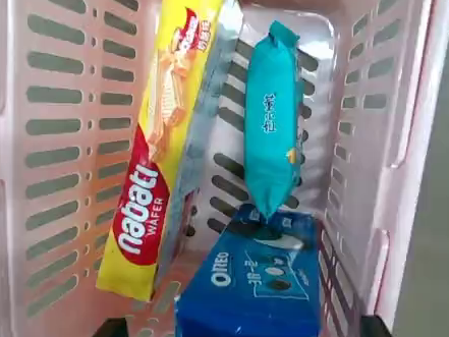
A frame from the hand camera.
Prompt: Shifting the gripper to the camera's right: is that moving closer to the yellow packet seen at (160, 185)?
Response: no

Prompt: To switch this shot from landscape to portrait, suppose you rotate it a quarter turn to the left, counterclockwise. Would the yellow packet seen at (160, 185) then sit below or above the slim teal packet seen at (275, 133)?
Response: below

Prompt: Pushing the pink basket seen at (2, 139) leftward: does that bring it nearer the image centre?
Response: no

Prompt: If the photo were flipped upside down, which of the slim teal packet seen at (275, 133) or the yellow packet seen at (160, 185) would end up nearer the bottom edge?
Response: the slim teal packet

